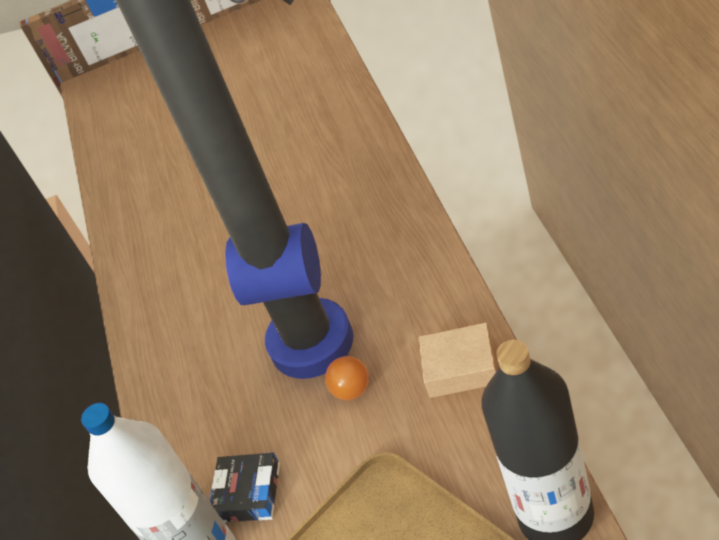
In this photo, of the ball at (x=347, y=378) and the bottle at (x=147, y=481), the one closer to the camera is the bottle.
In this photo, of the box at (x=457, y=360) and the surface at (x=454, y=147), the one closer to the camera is the box at (x=457, y=360).
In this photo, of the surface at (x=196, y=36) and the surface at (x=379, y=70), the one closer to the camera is the surface at (x=196, y=36).
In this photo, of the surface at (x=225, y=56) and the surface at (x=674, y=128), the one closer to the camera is the surface at (x=674, y=128).
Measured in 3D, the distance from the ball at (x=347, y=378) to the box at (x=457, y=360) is 0.14 m.
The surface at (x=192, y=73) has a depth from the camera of 1.17 m.
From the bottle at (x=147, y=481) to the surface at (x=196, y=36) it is 0.47 m.
